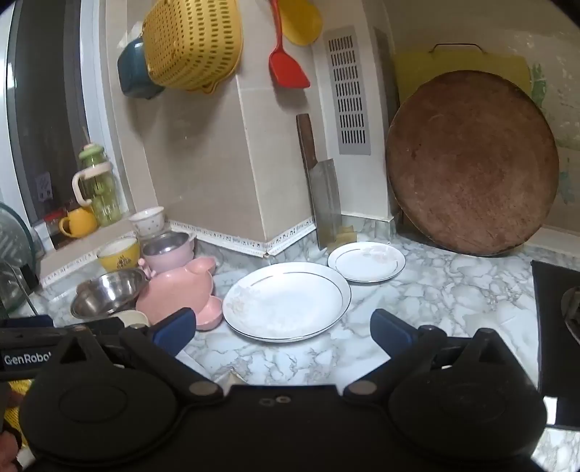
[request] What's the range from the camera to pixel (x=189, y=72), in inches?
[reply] 13.8
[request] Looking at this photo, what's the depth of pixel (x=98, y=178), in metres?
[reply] 0.634
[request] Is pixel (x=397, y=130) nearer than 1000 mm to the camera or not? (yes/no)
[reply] Yes
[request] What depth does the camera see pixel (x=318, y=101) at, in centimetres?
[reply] 54.4
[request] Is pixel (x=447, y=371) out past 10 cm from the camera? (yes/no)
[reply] No
